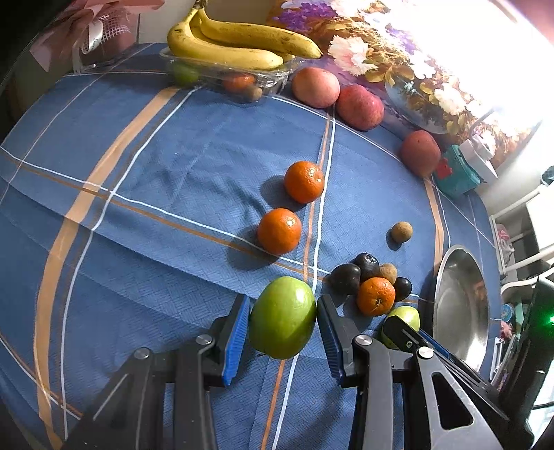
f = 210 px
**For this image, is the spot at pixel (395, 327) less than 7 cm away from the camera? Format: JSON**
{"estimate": false}

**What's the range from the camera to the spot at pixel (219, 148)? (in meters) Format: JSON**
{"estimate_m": 0.194}

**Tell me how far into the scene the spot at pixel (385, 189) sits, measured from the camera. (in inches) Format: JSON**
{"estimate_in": 9.9}

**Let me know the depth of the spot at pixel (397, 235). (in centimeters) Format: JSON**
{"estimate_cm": 21.8}

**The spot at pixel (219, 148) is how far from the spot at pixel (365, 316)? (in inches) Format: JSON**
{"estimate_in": 8.7}

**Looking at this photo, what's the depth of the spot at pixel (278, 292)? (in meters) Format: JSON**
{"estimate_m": 0.109}

